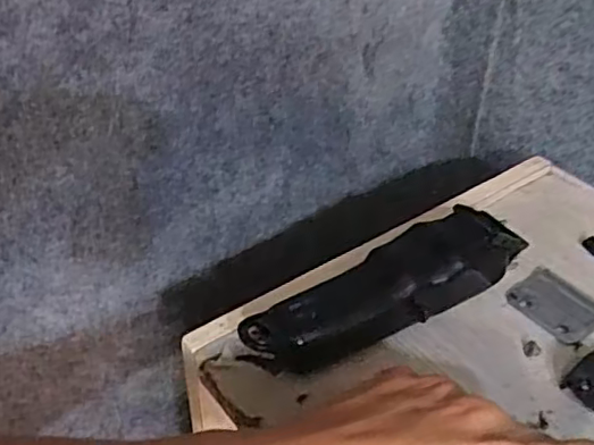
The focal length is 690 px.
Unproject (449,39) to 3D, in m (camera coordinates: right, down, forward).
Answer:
(0.133, -0.160, 0.606)

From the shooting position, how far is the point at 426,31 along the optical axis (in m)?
0.584

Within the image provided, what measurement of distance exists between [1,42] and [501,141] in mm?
398

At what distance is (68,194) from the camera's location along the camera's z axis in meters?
0.437

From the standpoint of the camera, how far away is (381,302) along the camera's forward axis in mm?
372

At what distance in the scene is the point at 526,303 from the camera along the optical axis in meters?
0.402

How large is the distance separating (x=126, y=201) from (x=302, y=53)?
167 mm

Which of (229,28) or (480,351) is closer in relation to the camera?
(480,351)

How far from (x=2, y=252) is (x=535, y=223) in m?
0.344

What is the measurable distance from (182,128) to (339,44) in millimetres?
145

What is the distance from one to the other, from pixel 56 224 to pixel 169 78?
11.9 centimetres

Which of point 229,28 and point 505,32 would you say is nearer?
point 229,28

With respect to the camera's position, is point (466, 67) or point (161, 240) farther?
point (466, 67)

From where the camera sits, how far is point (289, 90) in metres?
0.517

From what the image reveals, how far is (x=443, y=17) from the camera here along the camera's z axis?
0.586 metres

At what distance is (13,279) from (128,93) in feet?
0.473

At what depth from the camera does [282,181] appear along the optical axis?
1.852 ft

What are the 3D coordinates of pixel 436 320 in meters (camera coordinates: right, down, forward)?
(0.079, 0.055, 0.391)

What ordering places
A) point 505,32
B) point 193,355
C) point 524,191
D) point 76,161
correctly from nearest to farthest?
1. point 193,355
2. point 76,161
3. point 524,191
4. point 505,32

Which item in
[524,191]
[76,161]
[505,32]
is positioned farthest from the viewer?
[505,32]

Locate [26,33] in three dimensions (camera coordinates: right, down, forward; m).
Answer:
(-0.146, -0.102, 0.369)

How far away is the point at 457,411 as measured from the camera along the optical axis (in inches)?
9.71

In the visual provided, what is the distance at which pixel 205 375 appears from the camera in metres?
0.369
